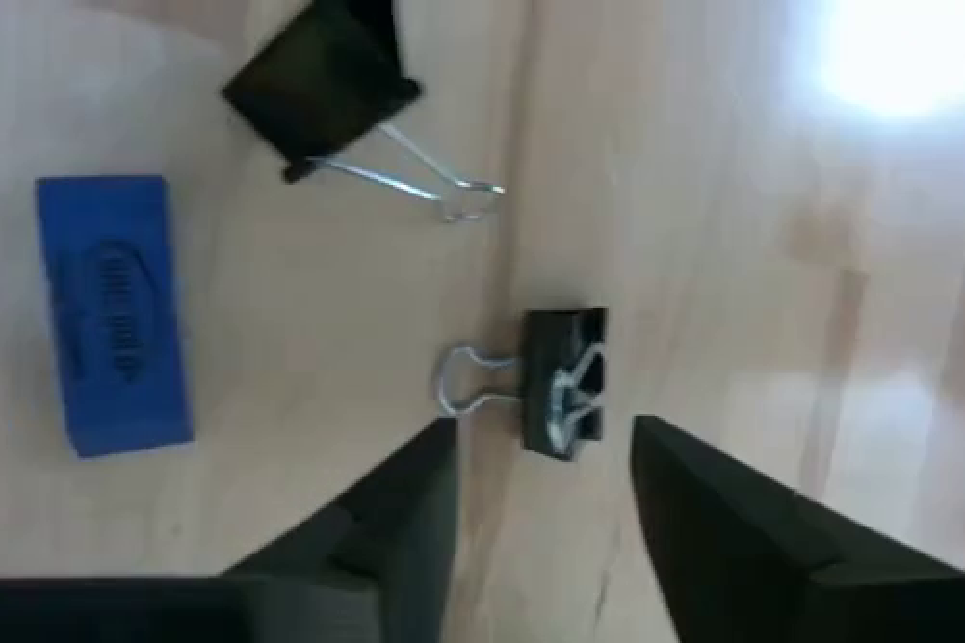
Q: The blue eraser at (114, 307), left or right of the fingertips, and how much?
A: 7.8 centimeters left.
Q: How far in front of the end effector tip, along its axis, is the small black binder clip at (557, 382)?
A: 3.4 centimeters.
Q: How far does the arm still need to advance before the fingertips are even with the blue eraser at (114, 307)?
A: 1.0 centimeters.
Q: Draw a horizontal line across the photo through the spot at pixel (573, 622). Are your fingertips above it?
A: Yes.
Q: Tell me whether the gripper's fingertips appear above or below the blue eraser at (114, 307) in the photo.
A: Below.
